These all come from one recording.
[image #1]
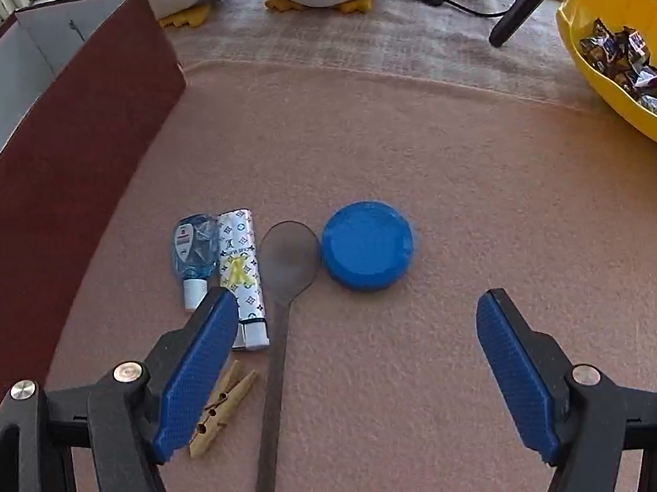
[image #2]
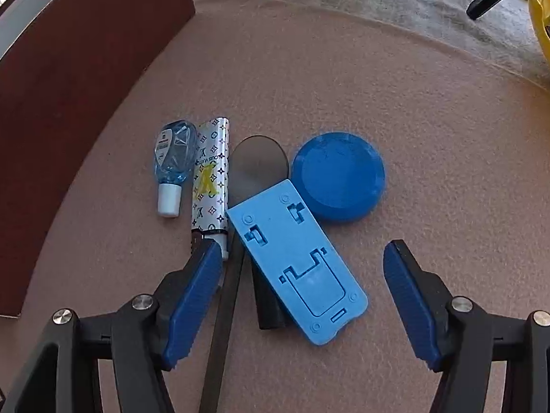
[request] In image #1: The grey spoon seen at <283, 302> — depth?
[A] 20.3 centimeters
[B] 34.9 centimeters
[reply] A
